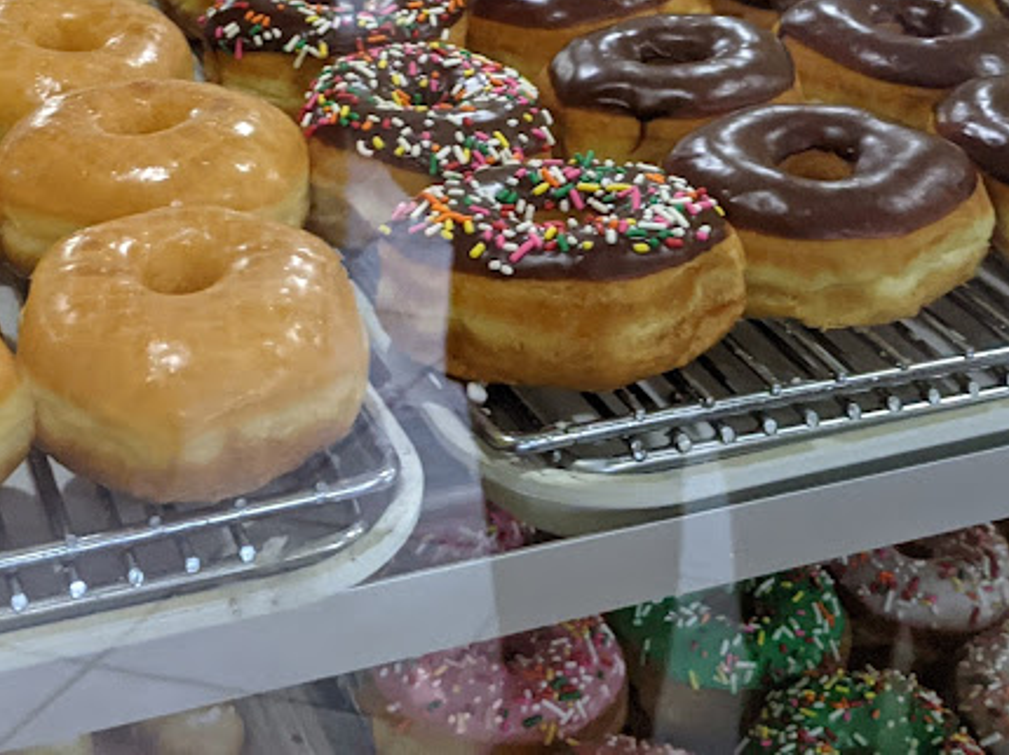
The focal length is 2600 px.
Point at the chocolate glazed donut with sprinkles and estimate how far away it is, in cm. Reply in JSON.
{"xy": [559, 273], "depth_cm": 68.5}
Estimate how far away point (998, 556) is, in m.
0.828
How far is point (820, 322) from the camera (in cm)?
72.0
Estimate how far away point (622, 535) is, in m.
0.656
